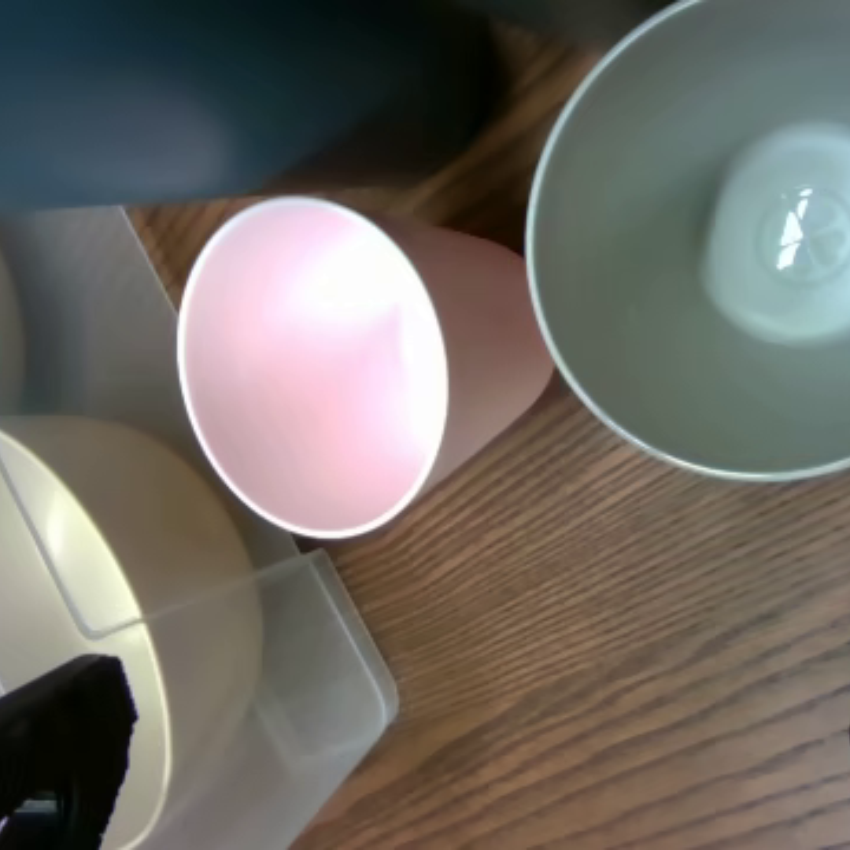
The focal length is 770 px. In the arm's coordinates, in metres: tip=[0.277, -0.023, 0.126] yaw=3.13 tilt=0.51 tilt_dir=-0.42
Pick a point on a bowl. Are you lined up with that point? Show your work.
Bowl: at (789, 197)
Spot straight below the gripper: (708, 447)
Error right in the image ≈ 0.015 m
Error up in the image ≈ 0.067 m
Image right, in the arm's axes = (cos(yaw), sin(yaw)) = (cos(3.13), sin(3.13)) = (-1.000, 0.012)
Image up, in the arm's axes = (-sin(yaw), cos(yaw)) = (-0.012, -1.000)
Move = error right · image right + error up · image up = 0.015 · (-1.000, 0.012) + 0.067 · (-0.012, -1.000) = (-0.016, -0.067) m
Goal = tip + move = (0.277, -0.023) + (-0.016, -0.067) = (0.261, -0.090) m
Distance to move = √((-0.016)² + (-0.067)²) = 0.069 m
Lined up (within 0.02 m)? 0.069 ≥ 0.02, so no
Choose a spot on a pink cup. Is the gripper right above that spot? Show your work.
Pink cup: at (364, 357)
Spot straight below the gripper: (708, 447)
Error right in the image ≈ -0.091 m
Error up in the image ≈ 0.023 m
Image right, in the arm's axes = (cos(yaw), sin(yaw)) = (cos(3.13), sin(3.13)) = (-1.000, 0.012)
Image up, in the arm's axes = (-sin(yaw), cos(yaw)) = (-0.012, -1.000)
Move = error right · image right + error up · image up = -0.091 · (-1.000, 0.012) + 0.023 · (-0.012, -1.000) = (0.091, -0.024) m
Goal = tip + move = (0.277, -0.023) + (0.091, -0.024) = (0.368, -0.047) m
Distance to move = √(0.091² + (-0.024)²) = 0.094 m
Lined up (within 0.02 m)? 0.094 ≥ 0.02, so no
